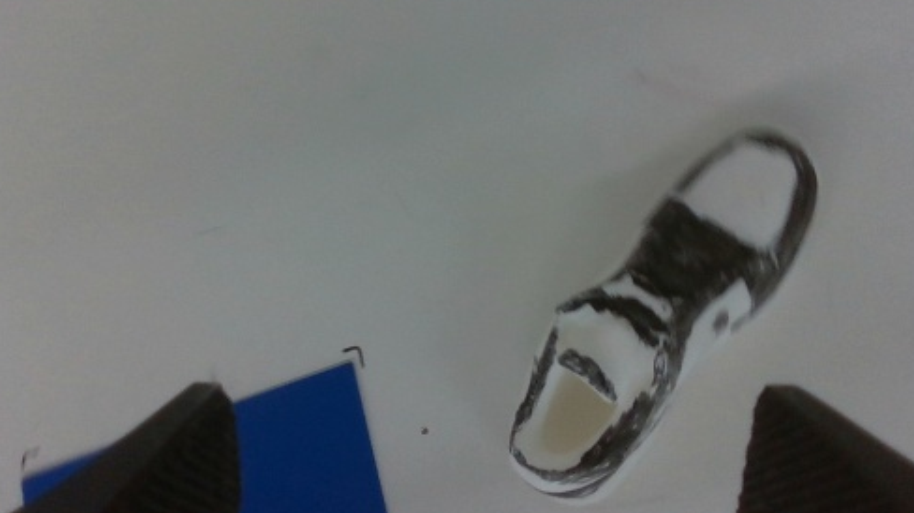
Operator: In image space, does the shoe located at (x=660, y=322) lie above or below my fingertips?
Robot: Above.
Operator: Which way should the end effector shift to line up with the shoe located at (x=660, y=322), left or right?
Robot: Right.
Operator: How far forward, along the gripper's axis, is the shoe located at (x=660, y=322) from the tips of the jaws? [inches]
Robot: 6.4 inches.
